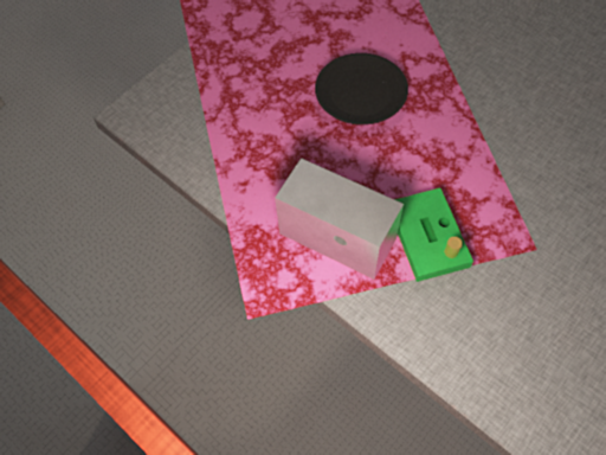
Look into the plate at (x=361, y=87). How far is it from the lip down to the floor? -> ~0.009 m
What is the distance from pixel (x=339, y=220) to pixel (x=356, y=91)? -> ~0.279 m
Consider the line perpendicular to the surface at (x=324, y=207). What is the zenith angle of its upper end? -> ~0 degrees
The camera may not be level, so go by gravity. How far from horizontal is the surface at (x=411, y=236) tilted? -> ~1 degree
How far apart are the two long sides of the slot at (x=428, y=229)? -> ~0.011 m
